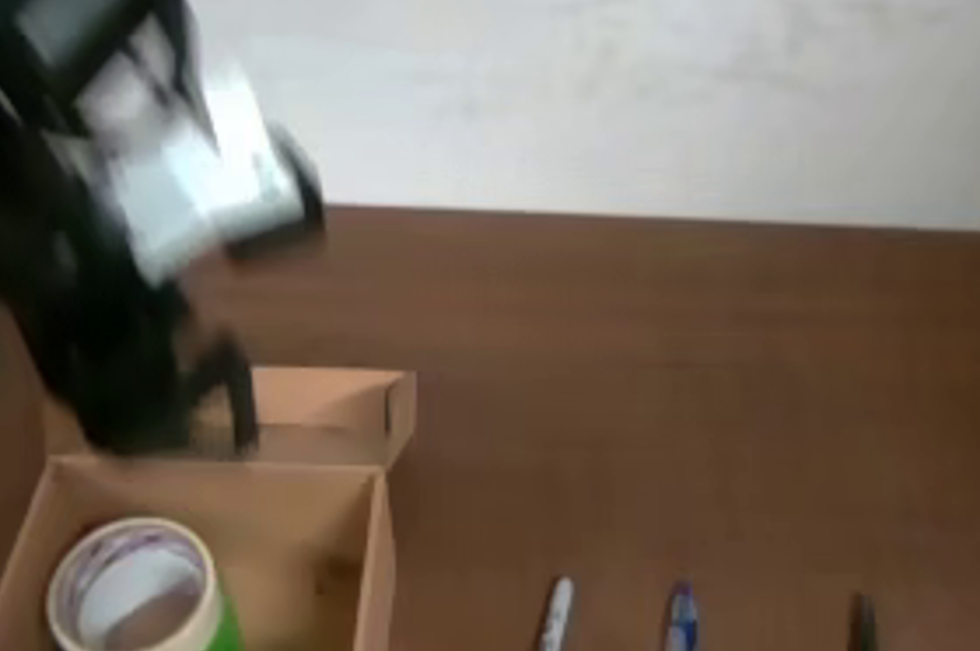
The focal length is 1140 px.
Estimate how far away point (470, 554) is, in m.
0.70
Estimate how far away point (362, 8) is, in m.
0.81
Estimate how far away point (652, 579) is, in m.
0.68
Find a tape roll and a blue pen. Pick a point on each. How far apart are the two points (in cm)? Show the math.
Tape roll: pixel (145, 628), depth ≈ 64.2 cm
Blue pen: pixel (680, 631), depth ≈ 64.7 cm
Gap in the image plane ≈ 30.4 cm
Depth gap = 64.7 - 64.2 = 0.5 cm
Total distance = √(gap in the image plane² + depth gap²) = √(30.4² + 0.5²) = 30.4 cm
